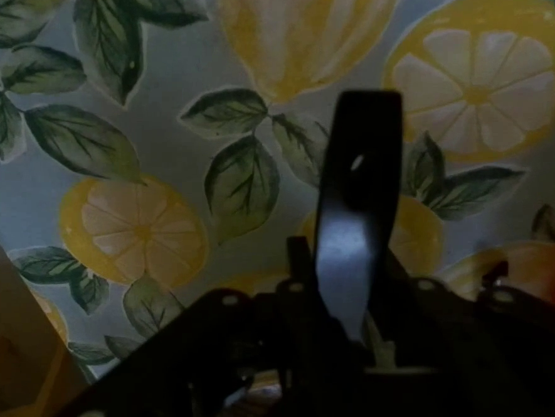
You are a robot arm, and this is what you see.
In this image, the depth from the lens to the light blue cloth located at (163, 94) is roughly 20 centimeters.
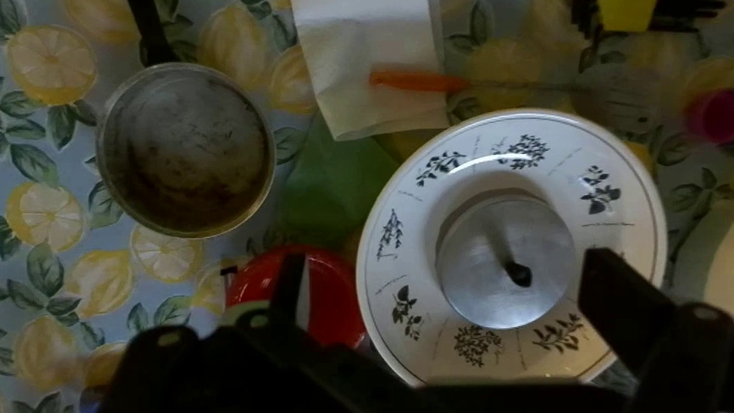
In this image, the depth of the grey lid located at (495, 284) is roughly 54 centimeters.
